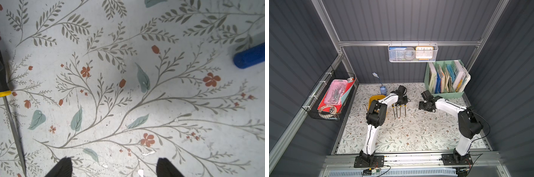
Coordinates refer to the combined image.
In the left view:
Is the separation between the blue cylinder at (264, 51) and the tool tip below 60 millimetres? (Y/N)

N

